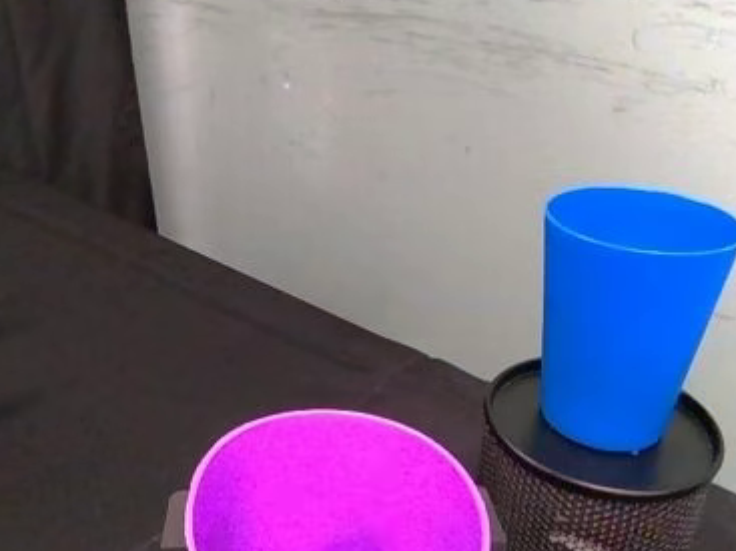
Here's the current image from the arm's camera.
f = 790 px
Q1. Determine whether the purple cup located at (337, 529) or the blue cup located at (640, 259) is closer to the camera. Reply in plain English.
A1. That would be the purple cup.

Q2. What would a ruler say the blue cup located at (640, 259) is, lengthwise? Round it. Reply in plain English.
A2. Somewhere around 9 cm.

